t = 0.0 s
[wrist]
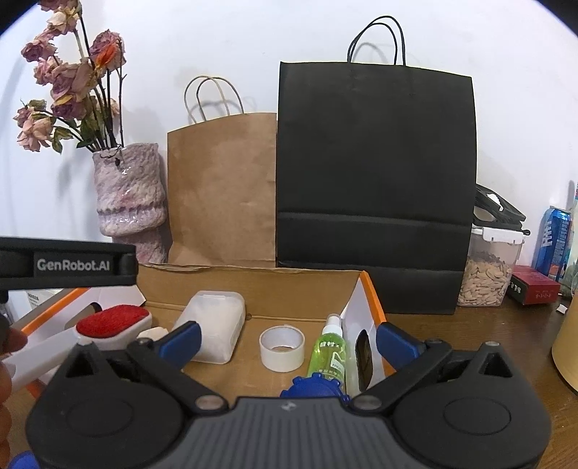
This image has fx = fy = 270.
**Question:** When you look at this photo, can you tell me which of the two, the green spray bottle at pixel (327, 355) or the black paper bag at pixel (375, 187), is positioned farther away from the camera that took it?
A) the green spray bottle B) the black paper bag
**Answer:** B

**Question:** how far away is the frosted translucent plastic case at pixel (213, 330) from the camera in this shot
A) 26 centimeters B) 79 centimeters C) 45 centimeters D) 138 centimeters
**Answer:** A

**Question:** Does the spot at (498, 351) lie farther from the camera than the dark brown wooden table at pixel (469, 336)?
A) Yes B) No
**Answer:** B

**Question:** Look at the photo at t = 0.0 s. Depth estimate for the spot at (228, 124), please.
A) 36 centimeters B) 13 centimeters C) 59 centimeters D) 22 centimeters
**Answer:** A

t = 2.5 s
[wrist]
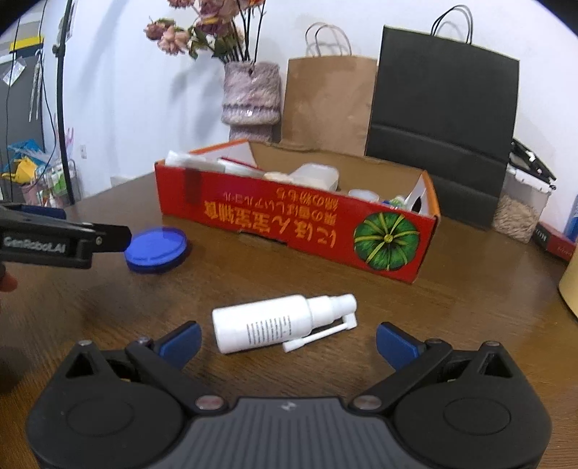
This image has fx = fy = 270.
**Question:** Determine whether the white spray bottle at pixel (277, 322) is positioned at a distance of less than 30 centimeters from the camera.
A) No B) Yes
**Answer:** B

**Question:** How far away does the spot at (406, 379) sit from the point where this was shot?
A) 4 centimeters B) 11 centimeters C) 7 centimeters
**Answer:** C

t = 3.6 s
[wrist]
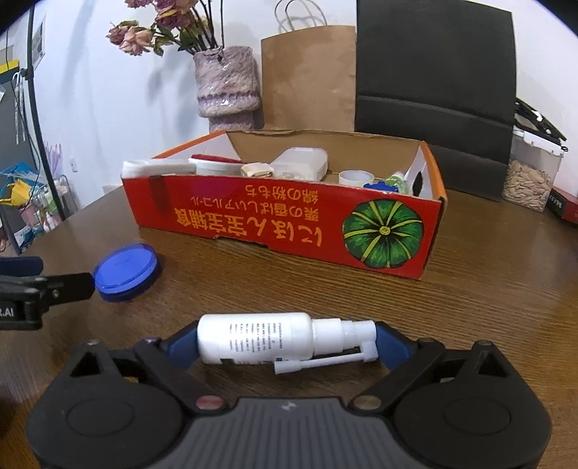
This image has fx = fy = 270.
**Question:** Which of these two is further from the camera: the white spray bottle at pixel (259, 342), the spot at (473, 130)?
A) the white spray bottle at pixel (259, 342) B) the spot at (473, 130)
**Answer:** B

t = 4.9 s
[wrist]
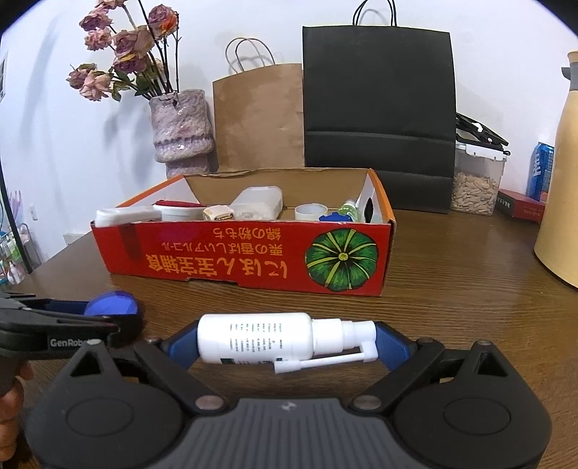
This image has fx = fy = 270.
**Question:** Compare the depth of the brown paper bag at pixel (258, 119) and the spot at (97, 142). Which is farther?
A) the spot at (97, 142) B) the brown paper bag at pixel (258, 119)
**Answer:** A

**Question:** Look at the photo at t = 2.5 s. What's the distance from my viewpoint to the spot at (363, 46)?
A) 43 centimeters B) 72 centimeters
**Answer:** A

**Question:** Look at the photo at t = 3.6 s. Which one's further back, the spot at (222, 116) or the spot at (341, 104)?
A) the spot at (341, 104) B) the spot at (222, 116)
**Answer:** B

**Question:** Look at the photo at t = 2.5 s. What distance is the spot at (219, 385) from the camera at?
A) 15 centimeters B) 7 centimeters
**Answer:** A

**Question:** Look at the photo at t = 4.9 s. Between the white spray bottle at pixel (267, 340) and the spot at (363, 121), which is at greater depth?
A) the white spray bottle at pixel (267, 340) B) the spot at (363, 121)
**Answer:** B

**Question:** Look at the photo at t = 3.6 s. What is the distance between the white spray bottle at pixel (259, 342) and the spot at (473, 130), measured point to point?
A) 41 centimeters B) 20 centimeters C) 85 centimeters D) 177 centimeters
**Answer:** A

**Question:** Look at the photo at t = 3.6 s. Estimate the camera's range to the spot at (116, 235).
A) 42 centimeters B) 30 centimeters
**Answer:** B

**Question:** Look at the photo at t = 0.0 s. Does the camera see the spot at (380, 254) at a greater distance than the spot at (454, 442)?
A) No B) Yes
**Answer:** B

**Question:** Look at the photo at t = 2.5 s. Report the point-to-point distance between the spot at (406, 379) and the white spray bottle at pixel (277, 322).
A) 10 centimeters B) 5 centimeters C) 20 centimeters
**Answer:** A

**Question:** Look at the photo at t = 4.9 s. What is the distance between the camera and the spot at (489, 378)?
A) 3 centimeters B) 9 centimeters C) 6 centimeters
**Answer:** C

